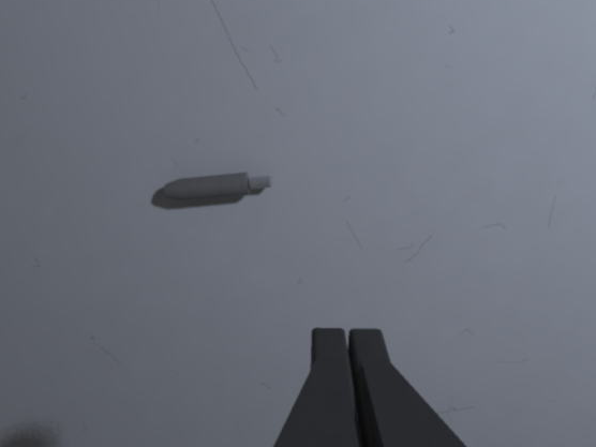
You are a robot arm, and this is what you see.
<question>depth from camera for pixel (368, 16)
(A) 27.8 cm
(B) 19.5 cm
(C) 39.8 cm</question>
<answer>B</answer>
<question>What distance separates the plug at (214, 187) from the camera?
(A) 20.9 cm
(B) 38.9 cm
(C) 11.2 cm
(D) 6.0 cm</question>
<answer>A</answer>
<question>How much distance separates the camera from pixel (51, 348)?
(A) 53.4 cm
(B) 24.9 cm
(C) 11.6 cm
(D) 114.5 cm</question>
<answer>B</answer>
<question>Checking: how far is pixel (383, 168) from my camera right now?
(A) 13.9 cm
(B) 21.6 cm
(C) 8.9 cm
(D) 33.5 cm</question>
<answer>B</answer>
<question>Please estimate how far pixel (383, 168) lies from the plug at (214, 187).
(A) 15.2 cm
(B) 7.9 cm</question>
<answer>B</answer>
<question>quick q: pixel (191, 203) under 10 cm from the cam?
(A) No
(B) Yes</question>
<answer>A</answer>
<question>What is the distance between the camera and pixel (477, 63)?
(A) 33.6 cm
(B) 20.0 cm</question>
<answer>B</answer>
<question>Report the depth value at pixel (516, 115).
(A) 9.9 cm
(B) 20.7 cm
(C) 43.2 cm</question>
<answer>B</answer>
